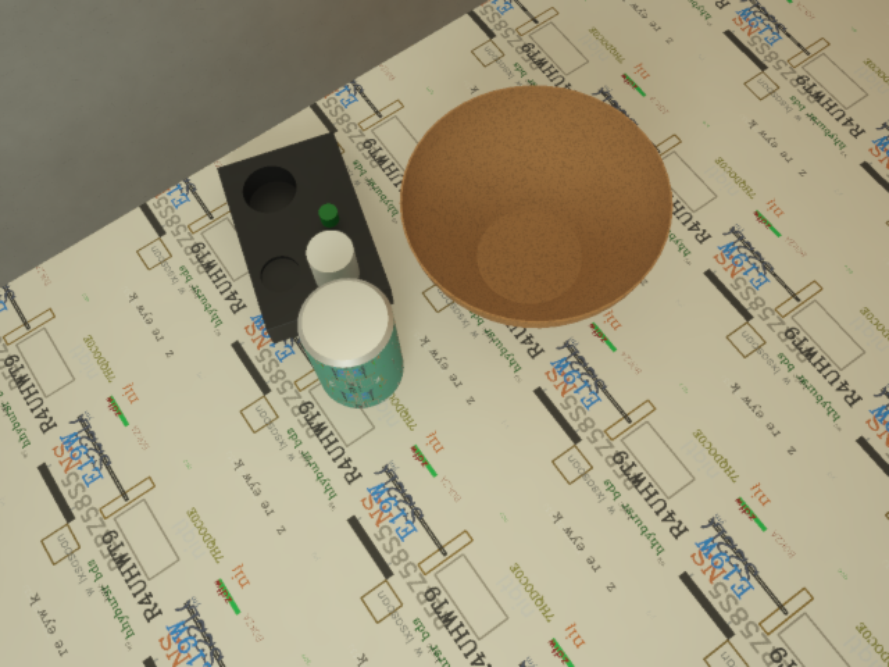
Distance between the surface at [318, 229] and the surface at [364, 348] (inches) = 6.8
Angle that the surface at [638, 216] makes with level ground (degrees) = 60
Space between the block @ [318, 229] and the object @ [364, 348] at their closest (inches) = 0.5
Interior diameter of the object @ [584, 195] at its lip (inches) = 8.4
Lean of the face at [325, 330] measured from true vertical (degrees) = 90
